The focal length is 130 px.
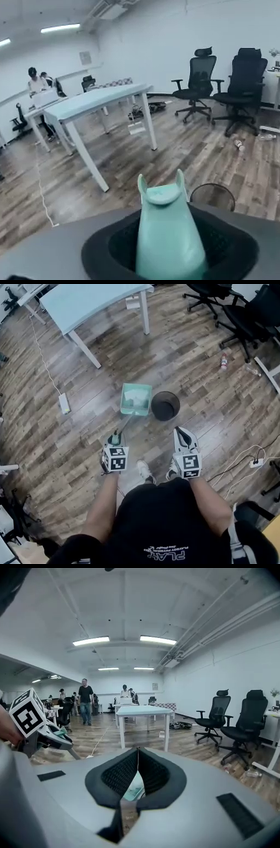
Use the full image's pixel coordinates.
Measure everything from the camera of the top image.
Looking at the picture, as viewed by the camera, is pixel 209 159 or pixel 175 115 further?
pixel 175 115

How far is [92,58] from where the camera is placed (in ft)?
15.932

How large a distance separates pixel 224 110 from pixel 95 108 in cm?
216.6

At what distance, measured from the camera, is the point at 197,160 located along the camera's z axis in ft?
3.857

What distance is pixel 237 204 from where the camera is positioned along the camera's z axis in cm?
68.5

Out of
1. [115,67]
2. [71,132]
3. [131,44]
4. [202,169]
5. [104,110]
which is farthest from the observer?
[115,67]

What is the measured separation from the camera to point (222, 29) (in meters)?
1.751

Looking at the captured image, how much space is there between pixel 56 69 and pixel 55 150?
367.7 centimetres

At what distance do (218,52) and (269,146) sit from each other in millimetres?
2223

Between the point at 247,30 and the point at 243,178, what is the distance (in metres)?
2.678

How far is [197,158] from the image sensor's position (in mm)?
1194

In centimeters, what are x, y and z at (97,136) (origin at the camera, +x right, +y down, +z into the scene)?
(-74.6, -5.9, 226.0)

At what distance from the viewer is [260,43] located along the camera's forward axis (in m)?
1.364

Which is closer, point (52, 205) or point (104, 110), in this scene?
point (52, 205)

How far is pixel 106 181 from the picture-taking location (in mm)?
1270

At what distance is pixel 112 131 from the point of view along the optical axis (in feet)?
7.461

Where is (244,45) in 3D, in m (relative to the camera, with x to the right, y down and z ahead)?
(1.878, -1.838, 1.609)
